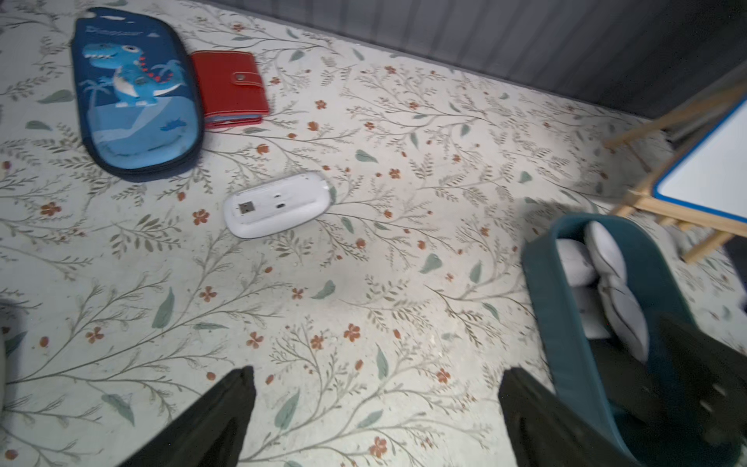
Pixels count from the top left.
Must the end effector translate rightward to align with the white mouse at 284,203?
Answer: No
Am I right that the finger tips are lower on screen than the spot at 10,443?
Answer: No.
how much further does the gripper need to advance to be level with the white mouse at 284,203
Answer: Approximately 20.0 cm.
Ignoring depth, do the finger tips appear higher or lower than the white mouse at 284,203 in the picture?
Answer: Lower.
